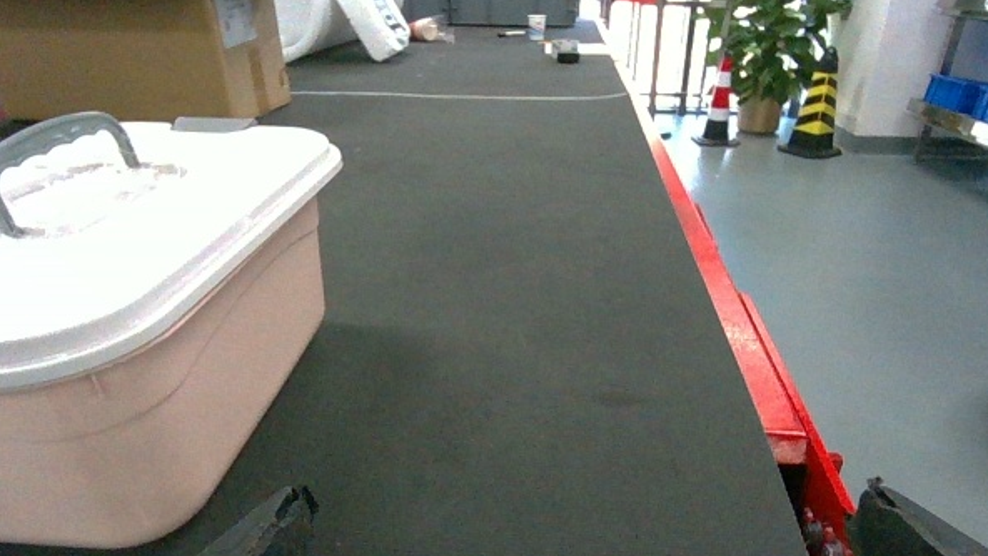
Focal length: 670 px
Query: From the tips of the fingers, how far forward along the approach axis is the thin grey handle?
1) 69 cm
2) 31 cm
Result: 2)
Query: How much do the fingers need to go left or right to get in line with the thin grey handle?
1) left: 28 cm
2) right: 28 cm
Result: 1)
